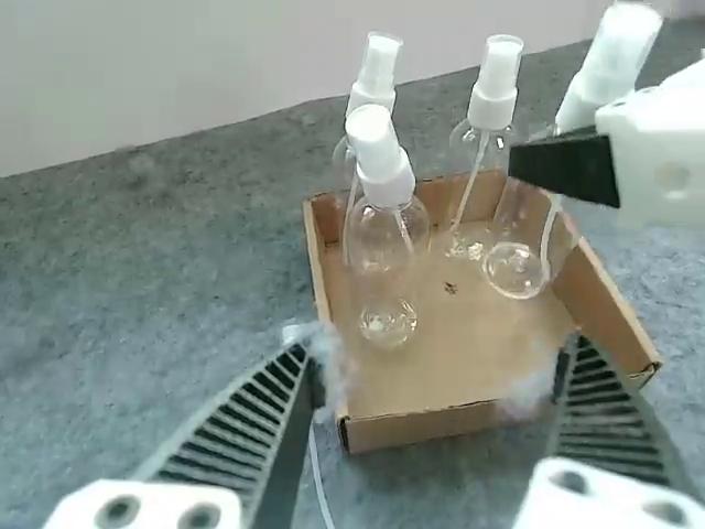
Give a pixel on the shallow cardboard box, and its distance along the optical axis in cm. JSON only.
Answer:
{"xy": [600, 303], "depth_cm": 26.5}

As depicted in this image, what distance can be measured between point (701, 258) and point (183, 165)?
0.385m

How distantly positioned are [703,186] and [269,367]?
0.393 ft

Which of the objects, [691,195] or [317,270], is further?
[317,270]

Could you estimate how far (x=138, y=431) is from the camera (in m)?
0.263

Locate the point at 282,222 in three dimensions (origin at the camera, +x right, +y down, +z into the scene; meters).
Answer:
(-0.051, -0.031, 0.364)

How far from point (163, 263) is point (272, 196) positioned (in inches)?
3.75

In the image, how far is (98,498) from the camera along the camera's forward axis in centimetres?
7.1

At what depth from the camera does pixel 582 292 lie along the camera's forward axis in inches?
11.07

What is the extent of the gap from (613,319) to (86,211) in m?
0.367

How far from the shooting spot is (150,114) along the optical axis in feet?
1.398

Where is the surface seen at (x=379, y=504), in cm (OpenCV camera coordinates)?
(1.3, 11.2, 23.3)

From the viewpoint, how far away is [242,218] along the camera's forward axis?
0.368 metres

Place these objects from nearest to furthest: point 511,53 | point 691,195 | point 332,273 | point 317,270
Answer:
point 691,195 → point 511,53 → point 317,270 → point 332,273

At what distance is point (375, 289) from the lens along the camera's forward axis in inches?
10.53

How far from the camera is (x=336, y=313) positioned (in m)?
0.304

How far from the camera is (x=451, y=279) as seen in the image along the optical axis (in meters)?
0.318

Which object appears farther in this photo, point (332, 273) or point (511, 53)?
point (332, 273)
